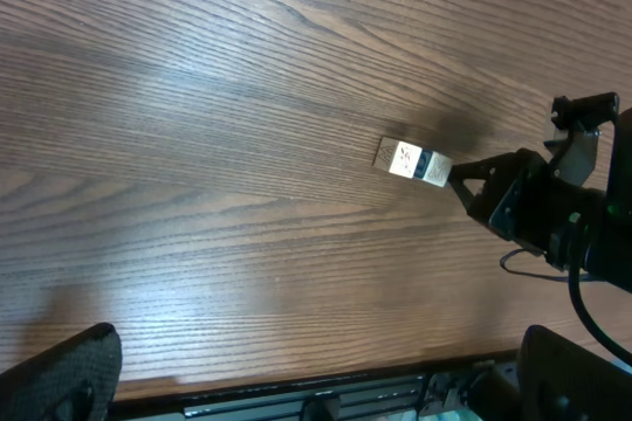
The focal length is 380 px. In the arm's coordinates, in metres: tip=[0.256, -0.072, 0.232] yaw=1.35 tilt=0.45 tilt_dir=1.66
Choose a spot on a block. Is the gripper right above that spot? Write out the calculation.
Block: pixel (397, 159)
Going straight down, the gripper lands at: (184, 164)
Offset right in the image ≈ 0.184 m
Offset up in the image ≈ -0.004 m
Image right, in the arm's axes = (cos(yaw), sin(yaw)) = (cos(1.35), sin(1.35)) = (0.219, 0.976)
Image up, in the arm's axes = (-sin(yaw), cos(yaw)) = (-0.976, 0.219)
Move = offset right · image right + offset up · image up = 0.184 · (0.219, 0.976) + (-0.004) · (-0.976, 0.219) = (0.044, 0.179) m
Target = tip + move = (0.256, -0.072) + (0.044, 0.179) = (0.300, 0.107) m
Length of the move = √(0.044² + 0.179²) = 0.184 m
Lined up (within 0.02 m)? 0.184 ≥ 0.02, so no
